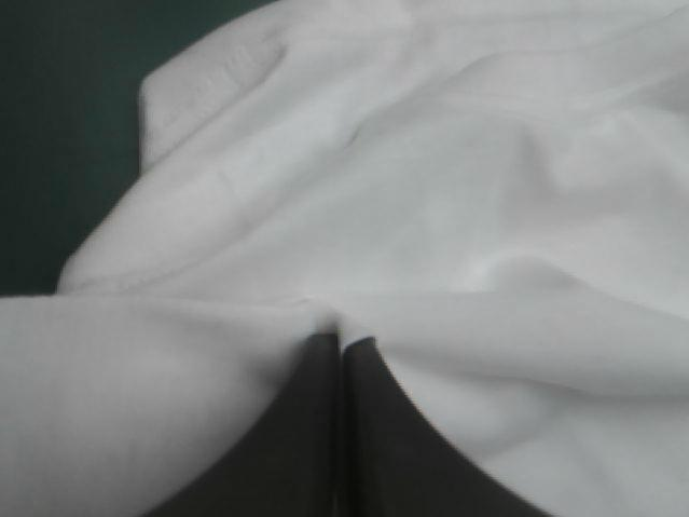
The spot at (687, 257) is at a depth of 18.0 centimeters.
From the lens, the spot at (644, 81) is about 19.3 centimeters away.
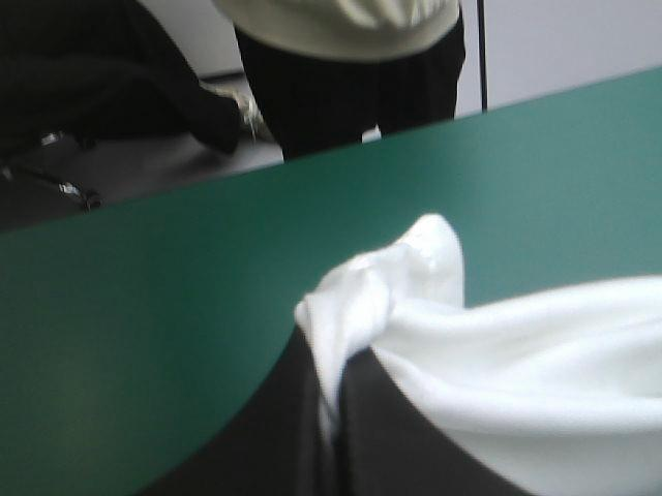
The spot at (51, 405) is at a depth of 44.3 centimeters.
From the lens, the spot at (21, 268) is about 53.2 centimeters away.
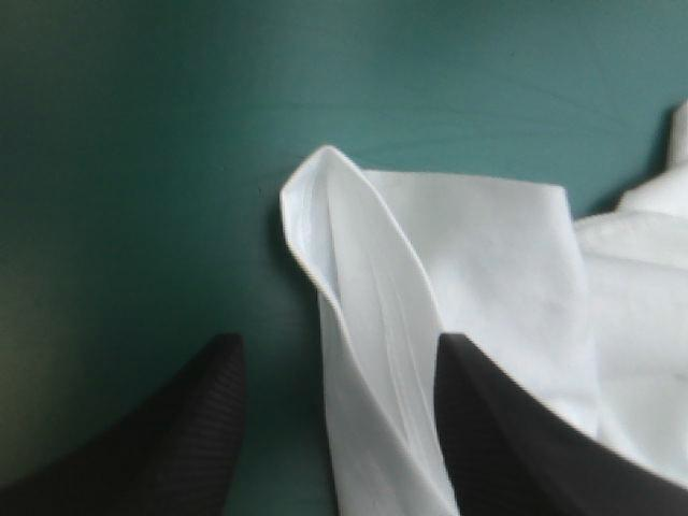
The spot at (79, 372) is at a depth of 15.9 centimeters.
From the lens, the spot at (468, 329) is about 18.4 centimeters away.
